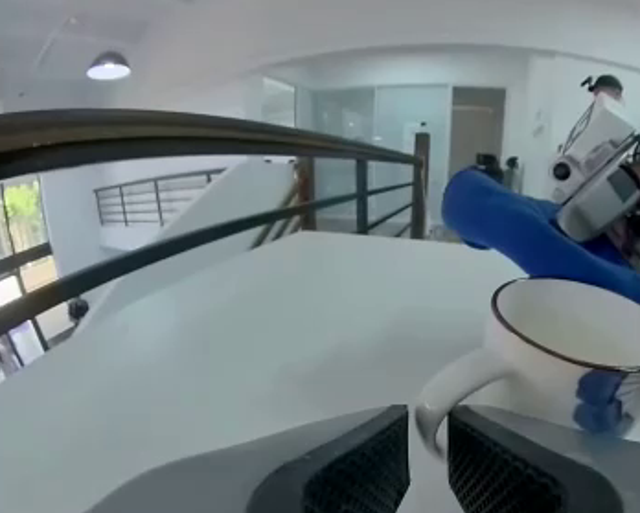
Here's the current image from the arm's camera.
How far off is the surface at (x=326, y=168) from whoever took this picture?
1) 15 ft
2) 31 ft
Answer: 1
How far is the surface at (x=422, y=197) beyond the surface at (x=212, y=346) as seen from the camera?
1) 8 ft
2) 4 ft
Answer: 1
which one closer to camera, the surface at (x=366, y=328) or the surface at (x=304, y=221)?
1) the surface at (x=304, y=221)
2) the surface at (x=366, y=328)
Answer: 2
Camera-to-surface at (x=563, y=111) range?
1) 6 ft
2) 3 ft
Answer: 1
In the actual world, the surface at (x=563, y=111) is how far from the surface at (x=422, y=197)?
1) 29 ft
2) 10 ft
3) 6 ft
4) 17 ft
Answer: 3
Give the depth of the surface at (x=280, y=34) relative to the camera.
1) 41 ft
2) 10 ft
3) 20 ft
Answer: 2
